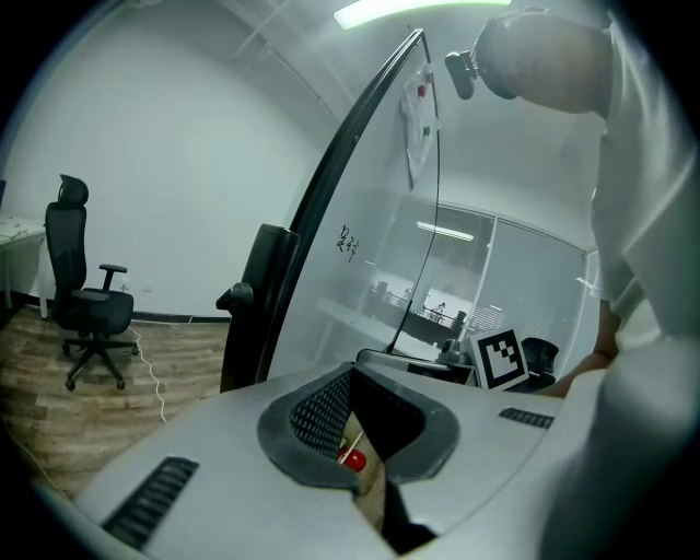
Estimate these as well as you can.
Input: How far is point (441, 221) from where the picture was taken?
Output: 175.7 cm
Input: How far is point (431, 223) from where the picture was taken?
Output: 84.9 cm
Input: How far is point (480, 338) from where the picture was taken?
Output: 13.5 cm
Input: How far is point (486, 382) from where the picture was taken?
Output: 11.5 cm
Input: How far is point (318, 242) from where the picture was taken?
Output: 14.7 cm
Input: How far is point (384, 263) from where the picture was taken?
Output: 33.2 cm
